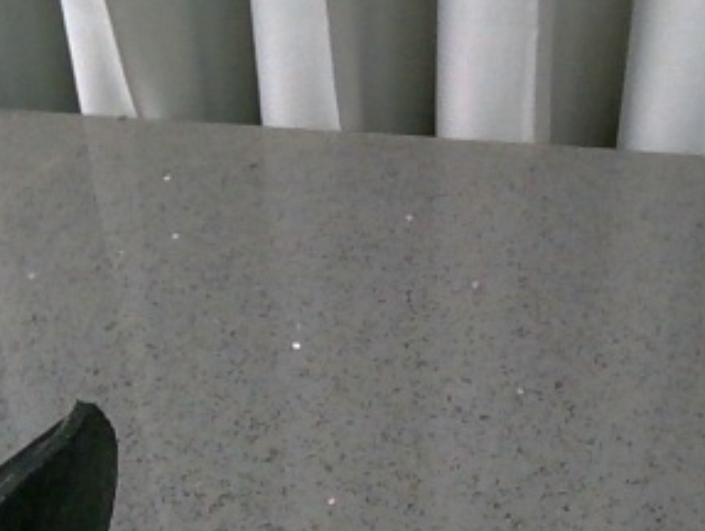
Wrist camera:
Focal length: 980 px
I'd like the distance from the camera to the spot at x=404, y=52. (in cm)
roughly 69.7cm

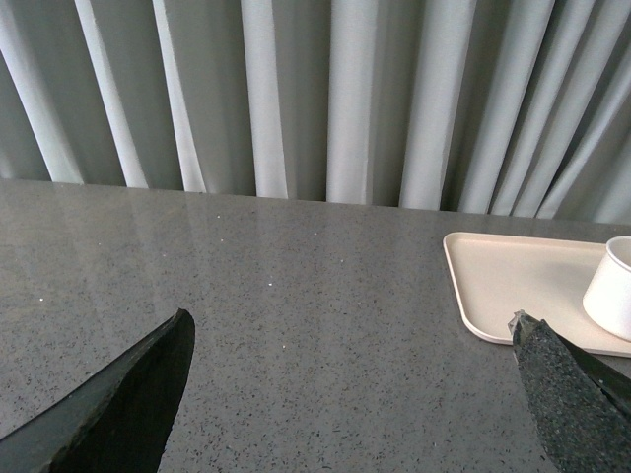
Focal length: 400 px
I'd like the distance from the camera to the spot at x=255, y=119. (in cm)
roughly 63.3cm

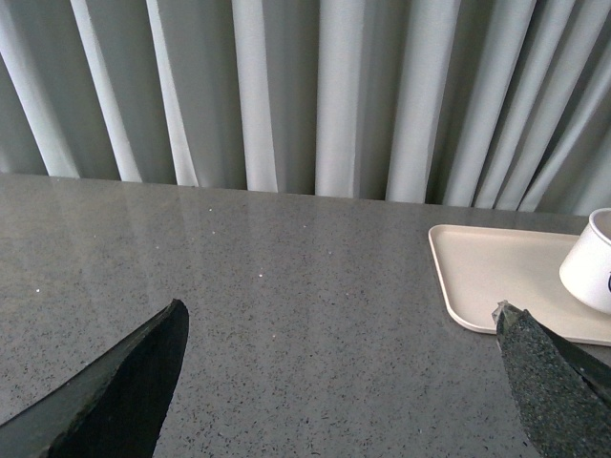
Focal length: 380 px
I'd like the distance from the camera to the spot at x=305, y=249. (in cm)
roughly 54.9cm

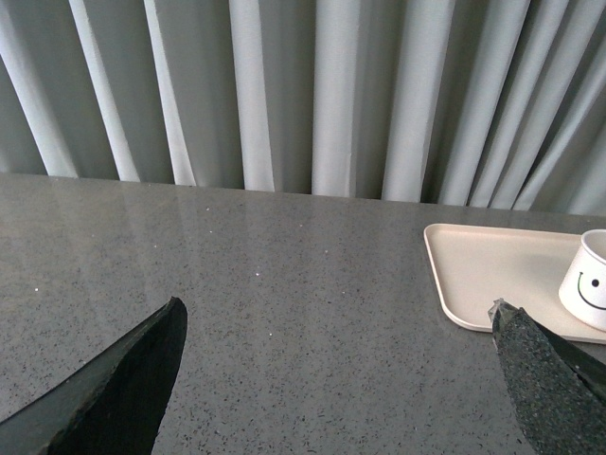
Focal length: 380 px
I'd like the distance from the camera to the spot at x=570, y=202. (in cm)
roughly 67.3cm

